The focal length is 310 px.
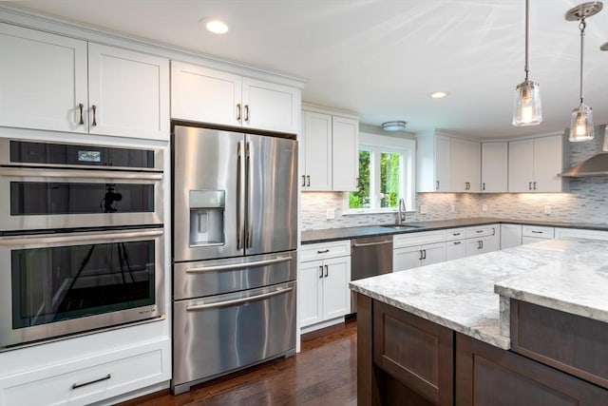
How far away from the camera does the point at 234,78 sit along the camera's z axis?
2285 mm

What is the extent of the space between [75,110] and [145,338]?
4.80 ft

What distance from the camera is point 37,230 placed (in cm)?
168

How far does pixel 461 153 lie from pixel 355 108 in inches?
94.8

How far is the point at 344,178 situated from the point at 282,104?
1351 mm

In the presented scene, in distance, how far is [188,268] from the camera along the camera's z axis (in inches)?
82.3

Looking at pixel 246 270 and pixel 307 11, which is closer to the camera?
pixel 307 11

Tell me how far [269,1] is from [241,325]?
2074 millimetres

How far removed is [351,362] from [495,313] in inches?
64.4

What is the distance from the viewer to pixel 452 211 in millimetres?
5273

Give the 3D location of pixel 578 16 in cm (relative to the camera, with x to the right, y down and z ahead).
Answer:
(142, -97, 159)

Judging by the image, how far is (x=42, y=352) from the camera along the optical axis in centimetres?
172

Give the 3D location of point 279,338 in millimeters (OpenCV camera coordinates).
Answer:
(-195, 1094, 2471)

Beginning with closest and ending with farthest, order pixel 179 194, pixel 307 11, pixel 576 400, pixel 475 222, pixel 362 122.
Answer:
pixel 576 400 → pixel 307 11 → pixel 179 194 → pixel 362 122 → pixel 475 222

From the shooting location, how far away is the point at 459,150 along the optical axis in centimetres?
487

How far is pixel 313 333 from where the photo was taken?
3008 mm

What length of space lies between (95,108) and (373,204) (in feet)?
11.2

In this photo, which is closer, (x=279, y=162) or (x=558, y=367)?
(x=558, y=367)

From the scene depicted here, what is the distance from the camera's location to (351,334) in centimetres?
302

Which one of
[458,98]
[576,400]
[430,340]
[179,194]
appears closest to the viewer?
[576,400]

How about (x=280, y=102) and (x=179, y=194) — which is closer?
(x=179, y=194)

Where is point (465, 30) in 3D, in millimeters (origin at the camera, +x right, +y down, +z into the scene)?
(948, -1012, 1806)

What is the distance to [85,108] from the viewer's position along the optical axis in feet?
5.94
